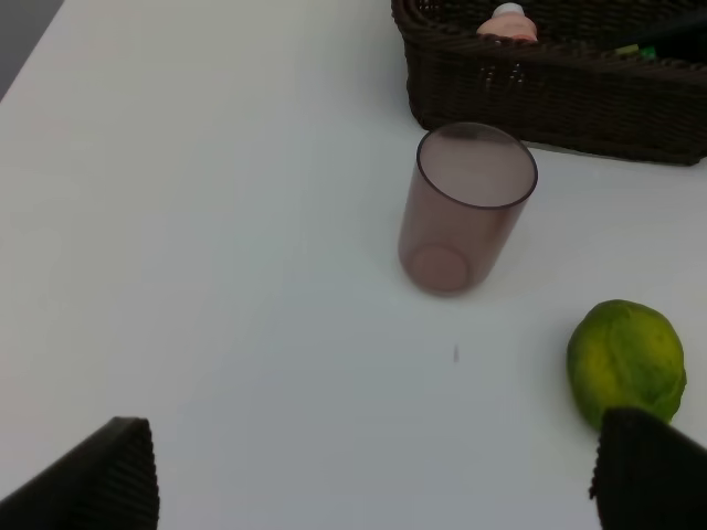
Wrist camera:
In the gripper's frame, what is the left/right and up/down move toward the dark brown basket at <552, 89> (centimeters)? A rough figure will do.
right: 13 centimeters, up: 1 centimeter

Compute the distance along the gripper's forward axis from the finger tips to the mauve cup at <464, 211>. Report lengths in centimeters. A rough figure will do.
24 centimeters

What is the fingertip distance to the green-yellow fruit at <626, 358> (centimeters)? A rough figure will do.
28 centimeters

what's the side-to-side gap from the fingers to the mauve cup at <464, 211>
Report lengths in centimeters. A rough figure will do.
right: 5 centimeters

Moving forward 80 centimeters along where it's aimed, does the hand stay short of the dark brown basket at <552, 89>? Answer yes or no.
no

